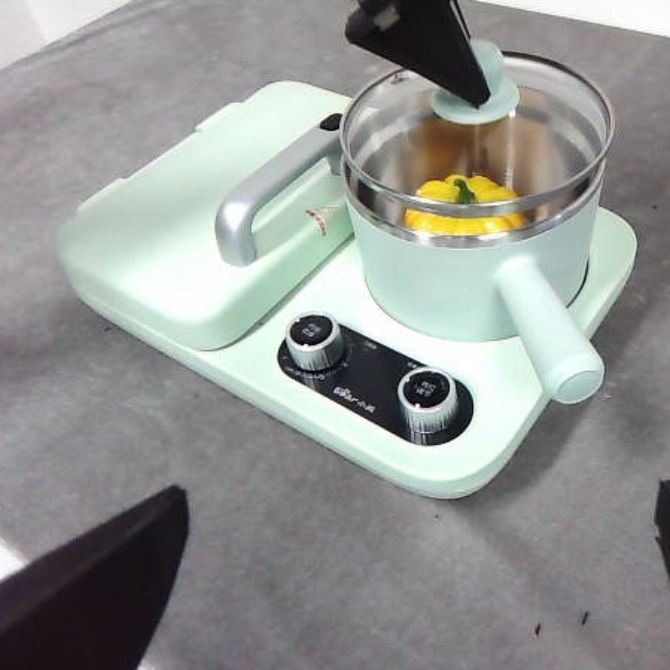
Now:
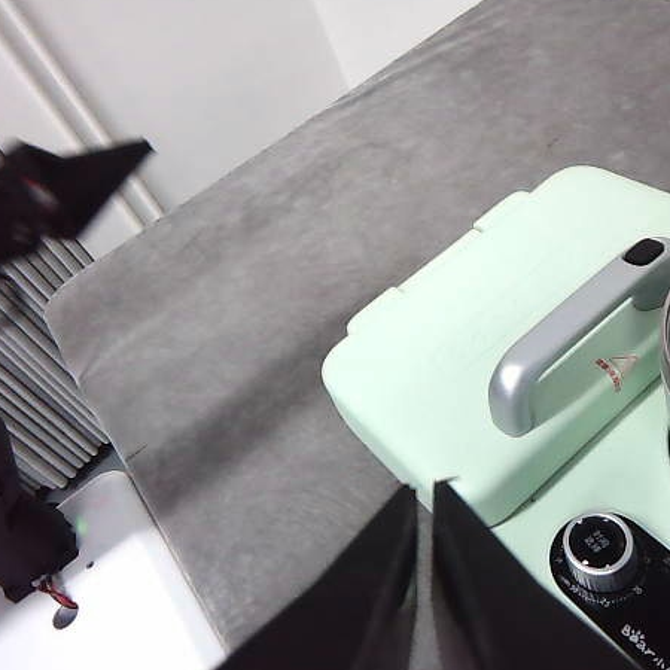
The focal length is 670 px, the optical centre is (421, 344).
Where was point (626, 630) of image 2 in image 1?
[337, 390]
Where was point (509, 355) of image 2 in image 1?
[230, 197]
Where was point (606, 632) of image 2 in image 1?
[324, 394]
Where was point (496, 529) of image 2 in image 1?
[231, 348]
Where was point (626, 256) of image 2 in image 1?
[320, 125]
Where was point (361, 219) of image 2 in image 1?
[81, 147]
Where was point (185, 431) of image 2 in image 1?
out of view
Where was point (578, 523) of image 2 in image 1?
[296, 321]
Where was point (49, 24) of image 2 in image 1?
out of view
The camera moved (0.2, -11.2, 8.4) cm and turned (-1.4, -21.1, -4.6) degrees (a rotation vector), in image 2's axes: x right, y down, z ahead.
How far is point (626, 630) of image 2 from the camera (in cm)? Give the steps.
Same point in image 1: (337, 390)
Lens distortion: small
Without the rotation = (337, 390) rotated by (1.4, 21.1, 4.6) degrees = (584, 377)
Parallax in y = 377 - 630 = -253 px
Pixels from centre = 377 - 344 = 33 px
Depth = (focal length * move down - pixels from centre * move ahead) / parallax = (670 * (-11.2) - 33 * 8.4) / (-253) = (-7504 - 277.2) / (-253) = -7781.2 / (-253) = 30.8 cm
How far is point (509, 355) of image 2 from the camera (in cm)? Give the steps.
Same point in image 1: (230, 197)
Lens distortion: small
Without the rotation = (230, 197) rotated by (1.4, 21.1, 4.6) degrees = (494, 180)
Parallax in y = 180 - 355 = -175 px
Pixels from centre = 180 - 344 = -164 px
Depth = (focal length * move down - pixels from centre * move ahead) / parallax = (670 * (-11.2) - (-164) * 8.4) / (-175) = (-7504 - (-1377.6)) / (-175) = -6126.4 / (-175) = 35.0 cm
